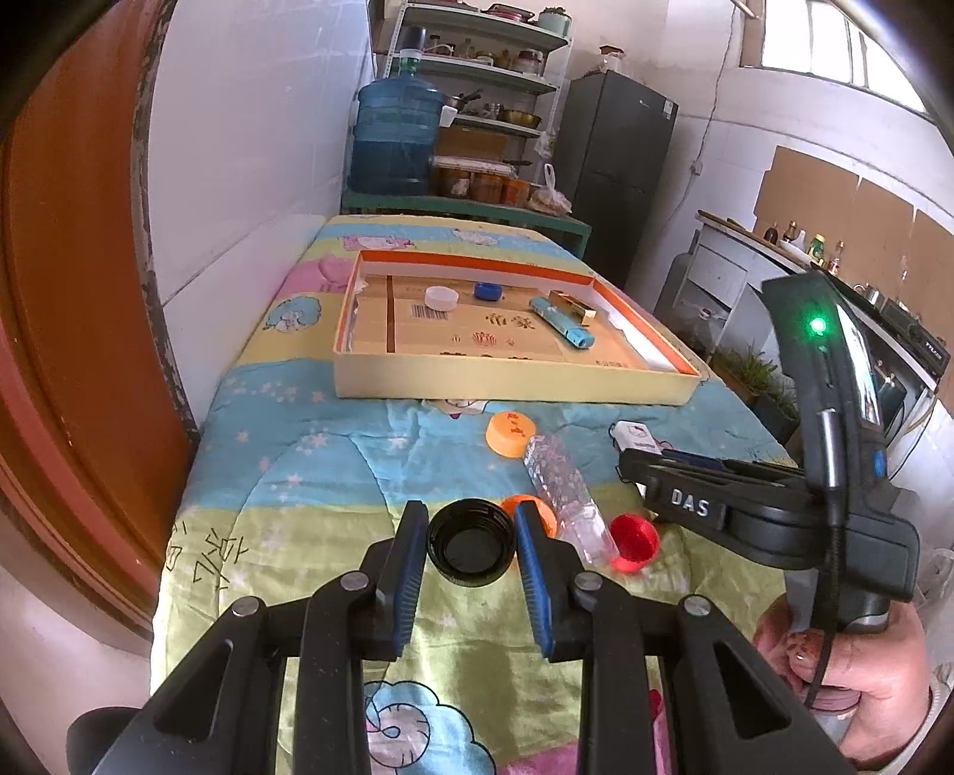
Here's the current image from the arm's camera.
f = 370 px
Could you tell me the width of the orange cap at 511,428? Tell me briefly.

I'd put it at 26 mm.

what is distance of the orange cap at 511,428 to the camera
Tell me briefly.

213 mm from the camera.

